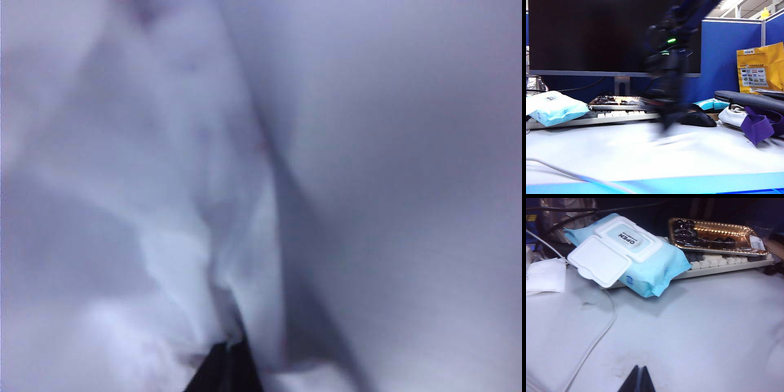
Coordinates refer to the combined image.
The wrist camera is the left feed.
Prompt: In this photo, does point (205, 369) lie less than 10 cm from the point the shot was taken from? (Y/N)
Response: Y.

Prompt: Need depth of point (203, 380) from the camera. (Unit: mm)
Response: About 78 mm from the camera.

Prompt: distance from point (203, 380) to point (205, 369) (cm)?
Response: Best guess: 0.3 cm.

